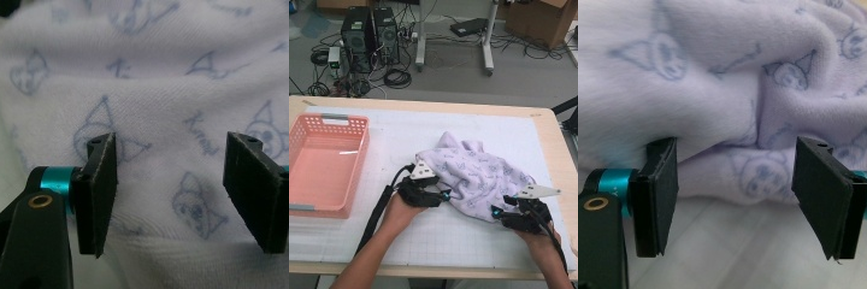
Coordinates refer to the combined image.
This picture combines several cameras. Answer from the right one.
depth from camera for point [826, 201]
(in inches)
Looks like 3.1 inches.

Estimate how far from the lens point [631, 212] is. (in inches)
Roughly 3.0 inches from the viewpoint.

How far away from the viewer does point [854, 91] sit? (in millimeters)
The depth is 118 millimeters.

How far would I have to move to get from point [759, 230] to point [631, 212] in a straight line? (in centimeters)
Looks like 7.3 centimeters.

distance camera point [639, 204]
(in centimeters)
Close to 7.1 centimeters.

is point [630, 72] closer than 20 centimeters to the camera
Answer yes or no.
yes

